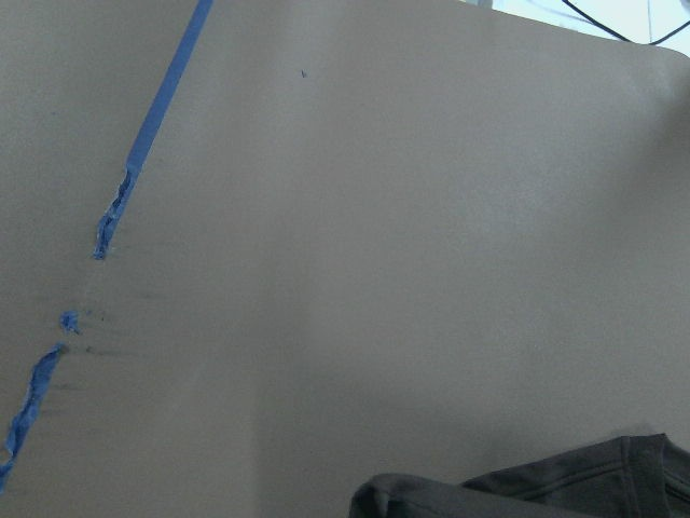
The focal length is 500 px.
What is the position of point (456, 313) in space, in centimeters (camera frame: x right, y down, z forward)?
(6.2, 2.9, 28.2)

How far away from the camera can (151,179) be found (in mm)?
290

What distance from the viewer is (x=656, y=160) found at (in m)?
0.340

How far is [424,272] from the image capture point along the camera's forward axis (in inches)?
11.38

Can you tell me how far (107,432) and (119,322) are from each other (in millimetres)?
54

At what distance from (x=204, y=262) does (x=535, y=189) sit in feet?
0.684

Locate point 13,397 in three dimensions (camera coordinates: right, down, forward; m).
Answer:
(-0.159, 0.065, 0.238)

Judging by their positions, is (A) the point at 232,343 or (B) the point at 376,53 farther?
(B) the point at 376,53

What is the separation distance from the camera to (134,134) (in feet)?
0.983

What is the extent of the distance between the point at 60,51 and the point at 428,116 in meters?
0.238

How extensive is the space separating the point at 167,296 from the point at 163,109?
0.121 meters

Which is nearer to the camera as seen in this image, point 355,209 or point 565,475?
point 565,475

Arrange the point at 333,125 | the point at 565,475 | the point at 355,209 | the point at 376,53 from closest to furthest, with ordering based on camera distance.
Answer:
1. the point at 565,475
2. the point at 355,209
3. the point at 333,125
4. the point at 376,53

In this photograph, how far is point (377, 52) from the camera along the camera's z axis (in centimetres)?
34.6

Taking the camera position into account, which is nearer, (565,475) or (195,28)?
(565,475)

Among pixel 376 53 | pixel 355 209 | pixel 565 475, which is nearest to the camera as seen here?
pixel 565 475

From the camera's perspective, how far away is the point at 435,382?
0.873 ft

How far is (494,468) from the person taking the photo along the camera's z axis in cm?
25.3

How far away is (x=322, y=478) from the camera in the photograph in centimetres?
24.2

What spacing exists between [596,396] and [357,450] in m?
0.135

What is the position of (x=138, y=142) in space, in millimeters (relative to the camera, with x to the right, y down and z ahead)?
(-123, -71, 298)

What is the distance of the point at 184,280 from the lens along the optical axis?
0.887 feet

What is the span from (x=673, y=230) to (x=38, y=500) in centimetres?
38.4
